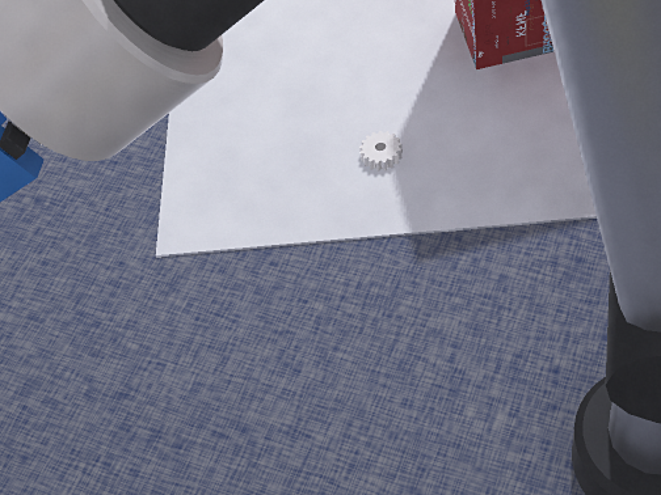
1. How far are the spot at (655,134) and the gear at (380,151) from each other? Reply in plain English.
My estimate is 0.371 m.
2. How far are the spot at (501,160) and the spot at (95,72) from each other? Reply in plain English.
My estimate is 0.358 m.
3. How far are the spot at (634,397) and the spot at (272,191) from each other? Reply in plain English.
My estimate is 0.315 m.
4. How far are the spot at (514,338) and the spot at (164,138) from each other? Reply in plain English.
My estimate is 0.278 m.
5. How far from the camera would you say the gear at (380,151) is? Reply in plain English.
Depth: 0.705 m.
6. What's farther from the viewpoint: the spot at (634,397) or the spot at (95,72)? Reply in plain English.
The spot at (634,397), I'd say.
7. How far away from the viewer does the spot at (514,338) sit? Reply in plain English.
The spot at (514,338) sits about 0.626 m away.
